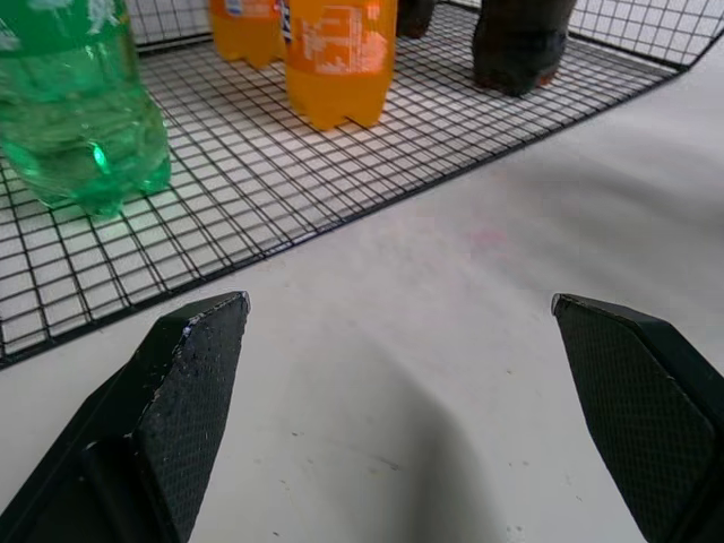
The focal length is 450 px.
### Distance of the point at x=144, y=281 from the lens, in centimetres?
16.6

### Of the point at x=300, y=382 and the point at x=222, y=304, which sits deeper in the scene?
point at x=300, y=382

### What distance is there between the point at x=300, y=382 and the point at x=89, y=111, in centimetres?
13.0

